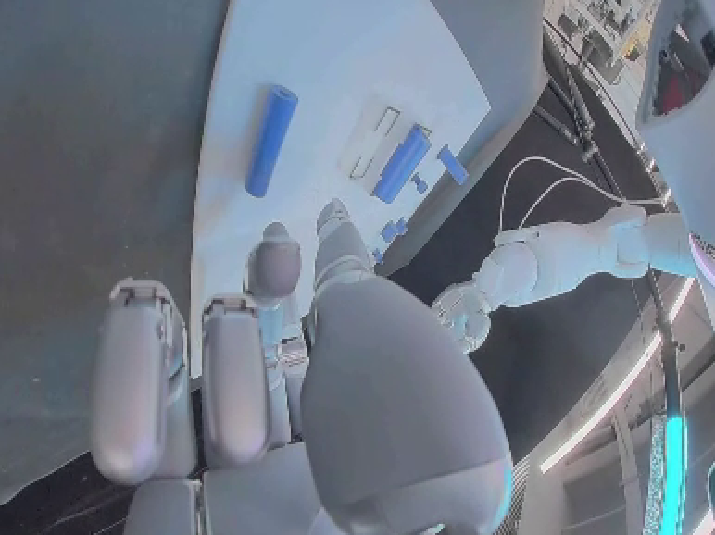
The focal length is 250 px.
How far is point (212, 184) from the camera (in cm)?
12.5
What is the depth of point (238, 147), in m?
0.119
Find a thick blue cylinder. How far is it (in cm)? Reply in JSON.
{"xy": [280, 106], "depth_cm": 10.1}
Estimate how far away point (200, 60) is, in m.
0.078
